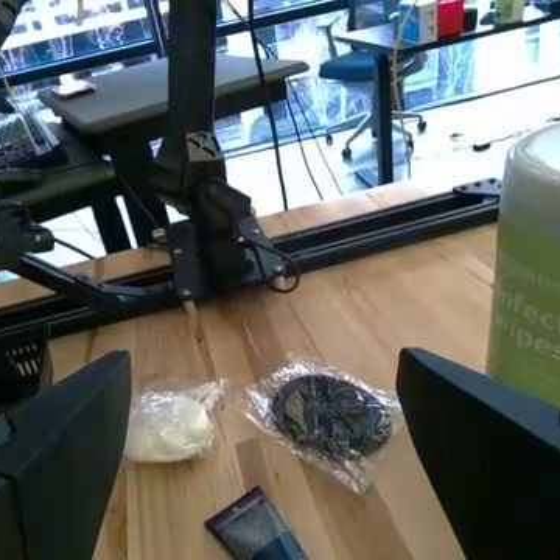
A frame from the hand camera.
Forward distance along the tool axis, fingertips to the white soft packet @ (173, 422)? 23.6 cm
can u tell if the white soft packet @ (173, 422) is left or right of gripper Left
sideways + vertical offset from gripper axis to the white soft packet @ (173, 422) Left 5.3 cm and down 18.9 cm
